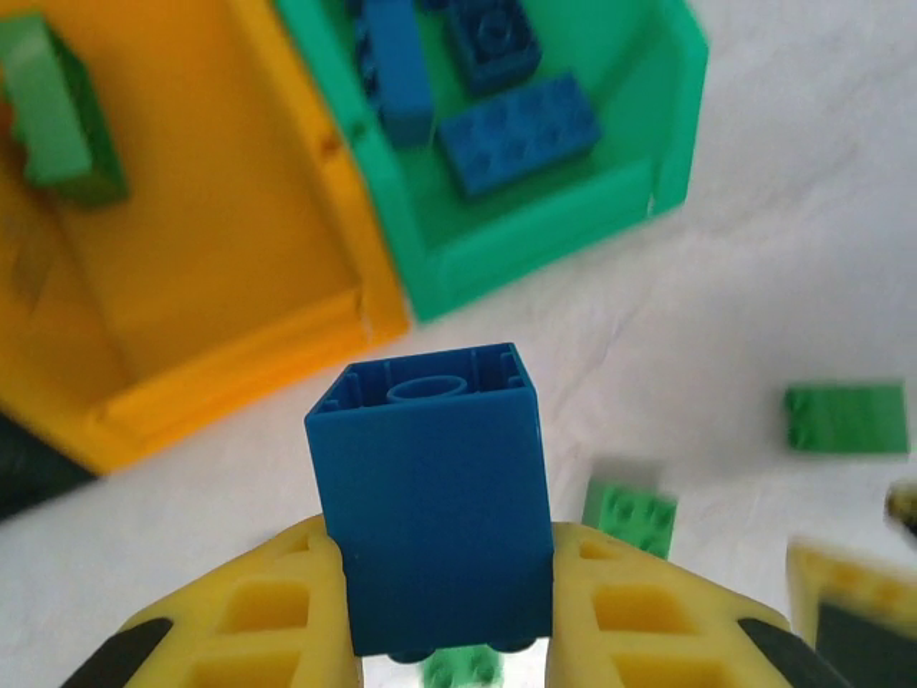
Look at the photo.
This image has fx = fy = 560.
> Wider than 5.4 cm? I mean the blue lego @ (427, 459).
nope
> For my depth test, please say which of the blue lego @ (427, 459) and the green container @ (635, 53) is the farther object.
I think the green container.
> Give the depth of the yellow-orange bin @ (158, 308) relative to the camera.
Close to 22.9 cm.
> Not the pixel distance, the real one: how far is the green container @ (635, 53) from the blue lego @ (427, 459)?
My estimate is 18.7 cm.
